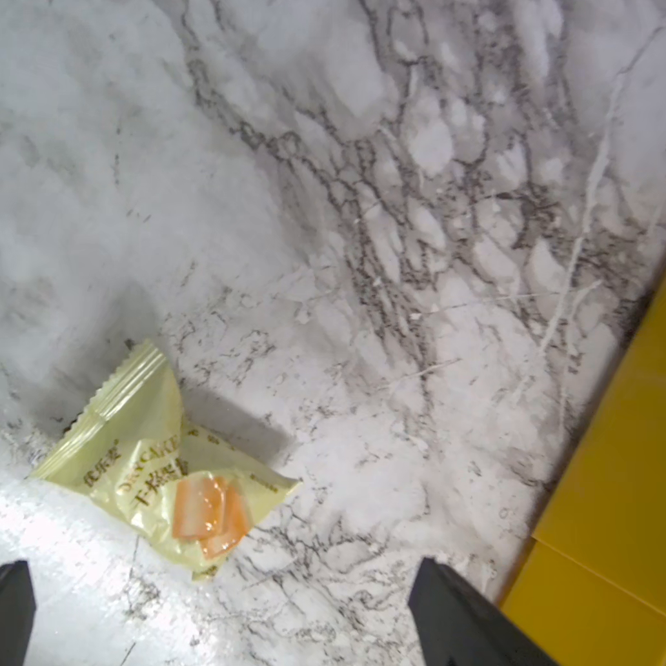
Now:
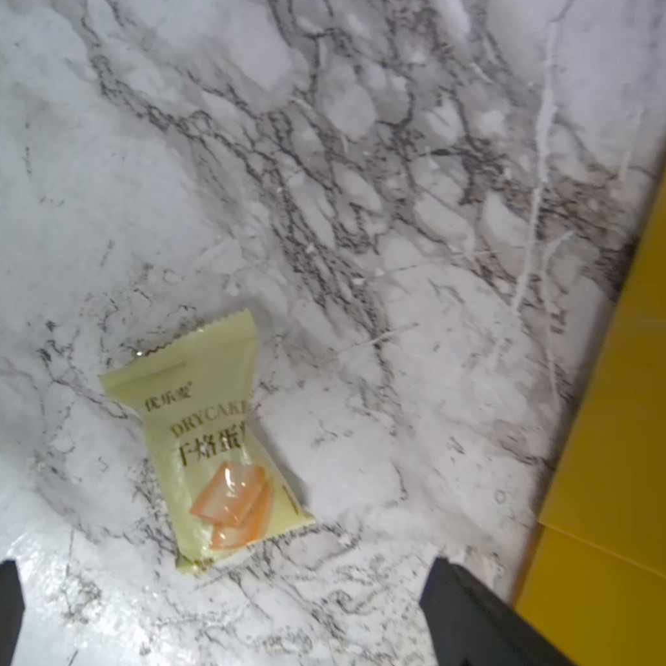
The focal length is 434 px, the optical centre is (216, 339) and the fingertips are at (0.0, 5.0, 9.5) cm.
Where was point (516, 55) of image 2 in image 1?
[584, 103]
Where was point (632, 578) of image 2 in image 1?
[612, 596]
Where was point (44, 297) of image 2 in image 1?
[125, 315]
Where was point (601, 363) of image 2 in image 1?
[606, 402]
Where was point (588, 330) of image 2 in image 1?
[598, 372]
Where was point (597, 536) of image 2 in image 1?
[585, 557]
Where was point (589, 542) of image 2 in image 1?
[575, 560]
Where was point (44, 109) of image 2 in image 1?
[136, 114]
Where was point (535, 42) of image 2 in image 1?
[603, 93]
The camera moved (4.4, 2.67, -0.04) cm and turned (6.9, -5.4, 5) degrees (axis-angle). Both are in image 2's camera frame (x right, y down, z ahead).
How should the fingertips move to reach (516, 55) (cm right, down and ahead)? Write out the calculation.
Match in image 1: (584, 103)
Lens distortion: small
Without the rotation = (584, 103) rotated by (-6.9, 5.4, -5) degrees = (612, 118)
Shift in x = 612 - 516 = 96 px
Pixels from centre = 612 - 216 = 396 px
Depth = (focal length * move right - pixels from centre * move ahead) / shift = (434 * 4.4 - 396 * (-0.04)) / 96 = (1909.6 - (-15.84)) / 96 = 1925.44 / 96 = 20.1 cm
Right of the camera ≈ 13.9 cm
Down from the camera ≈ -12.4 cm
Offset = (right, down, depth) - fingertips = (13.9, -12.4, 20.1) - (0.0, 5.0, 9.5) = (13.9, -17.4, 10.6) cm
Between the fingers? no
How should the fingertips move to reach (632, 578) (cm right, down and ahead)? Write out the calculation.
Match in image 1: (612, 596)
Lens distortion: small
Without the rotation = (612, 596) rotated by (-6.9, 5.4, -5) degrees = (763, 660)
Shift in x = 763 - 632 = 131 px
Pixels from centre = 763 - 216 = 547 px
Depth = (focal length * move right - pixels from centre * move ahead) / shift = (434 * 4.4 - 547 * (-0.04)) / 131 = (1909.6 - (-21.88)) / 131 = 1931.48 / 131 = 14.7 cm
Right of the camera ≈ 14.2 cm
Down from the camera ≈ 7.6 cm
Offset = (right, down, depth) - fingertips = (14.2, 7.6, 14.7) - (0.0, 5.0, 9.5) = (14.2, 2.6, 5.2) cm
Between the fingers? no
